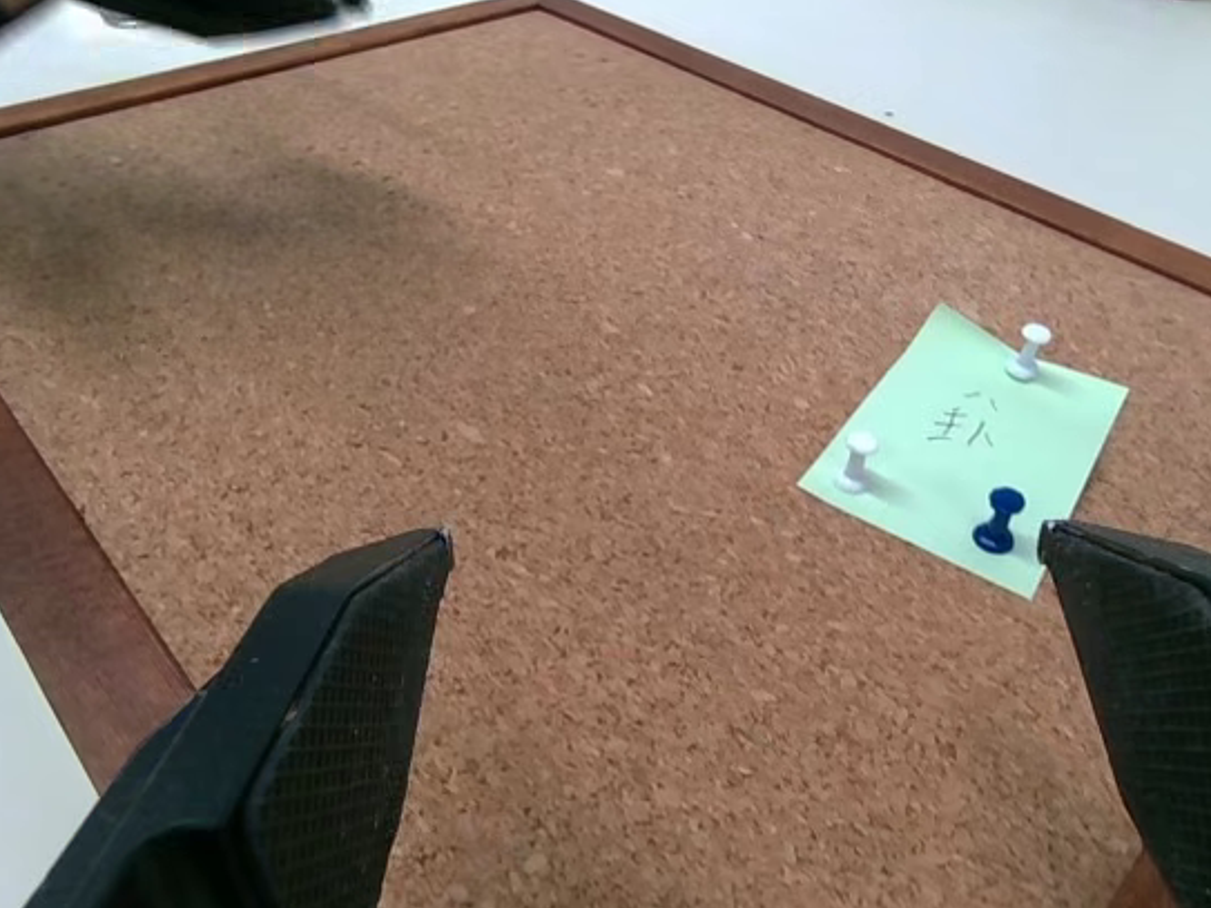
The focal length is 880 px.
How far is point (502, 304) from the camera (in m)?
0.224
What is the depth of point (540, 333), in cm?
21.5
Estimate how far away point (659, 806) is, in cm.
13.2
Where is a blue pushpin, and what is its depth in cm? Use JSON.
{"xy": [991, 536], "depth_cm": 17.3}
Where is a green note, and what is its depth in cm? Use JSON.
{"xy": [962, 429], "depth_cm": 19.7}
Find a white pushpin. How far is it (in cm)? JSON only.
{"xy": [1020, 364], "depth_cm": 21.1}
